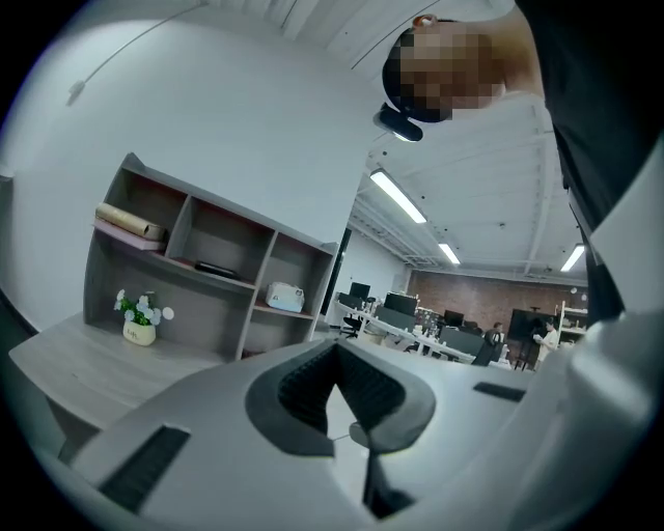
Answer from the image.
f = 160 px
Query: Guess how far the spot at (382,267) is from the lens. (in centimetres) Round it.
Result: About 455 cm.
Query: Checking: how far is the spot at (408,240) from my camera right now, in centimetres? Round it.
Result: Around 379 cm.
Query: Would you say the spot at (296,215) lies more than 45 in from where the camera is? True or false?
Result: False
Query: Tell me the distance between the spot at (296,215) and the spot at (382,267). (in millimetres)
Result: Best guess: 4243 mm.
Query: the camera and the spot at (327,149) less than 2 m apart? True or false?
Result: True
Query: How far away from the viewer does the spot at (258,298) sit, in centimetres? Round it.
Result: 58 cm, roughly.
